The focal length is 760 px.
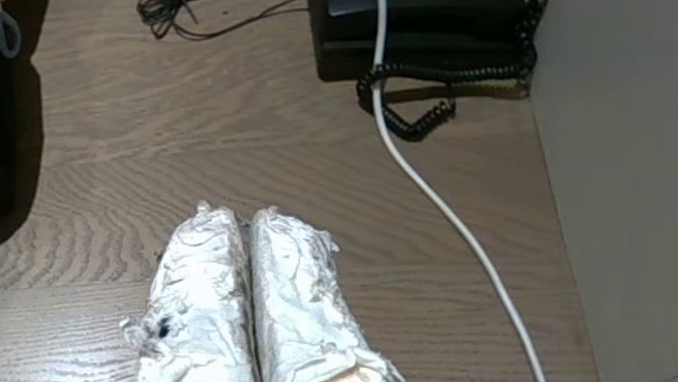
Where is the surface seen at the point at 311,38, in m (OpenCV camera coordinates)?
(-0.033, -0.160, 0.848)

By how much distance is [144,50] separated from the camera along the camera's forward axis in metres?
0.815

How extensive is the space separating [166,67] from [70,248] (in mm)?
224

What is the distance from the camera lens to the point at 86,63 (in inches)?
31.42

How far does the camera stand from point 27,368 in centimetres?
64.3

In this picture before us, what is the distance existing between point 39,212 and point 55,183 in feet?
0.115

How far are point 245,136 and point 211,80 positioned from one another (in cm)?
7.6

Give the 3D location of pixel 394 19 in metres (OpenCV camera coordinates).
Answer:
(0.049, -0.161, 0.780)

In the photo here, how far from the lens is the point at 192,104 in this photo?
0.792 metres

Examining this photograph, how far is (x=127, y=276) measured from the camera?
696 millimetres

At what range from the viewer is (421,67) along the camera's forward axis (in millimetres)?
799

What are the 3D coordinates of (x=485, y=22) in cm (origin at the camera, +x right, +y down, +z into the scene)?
(13.5, -15.8, 80.3)

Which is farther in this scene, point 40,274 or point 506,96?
point 506,96

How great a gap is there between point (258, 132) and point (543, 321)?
1.061ft

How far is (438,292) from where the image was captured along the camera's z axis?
73.3 centimetres

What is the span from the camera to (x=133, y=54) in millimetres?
810

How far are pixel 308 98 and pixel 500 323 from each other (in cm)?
29.2

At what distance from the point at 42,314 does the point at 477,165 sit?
446 mm

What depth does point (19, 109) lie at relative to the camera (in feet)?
2.494

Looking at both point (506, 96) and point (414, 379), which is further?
point (506, 96)
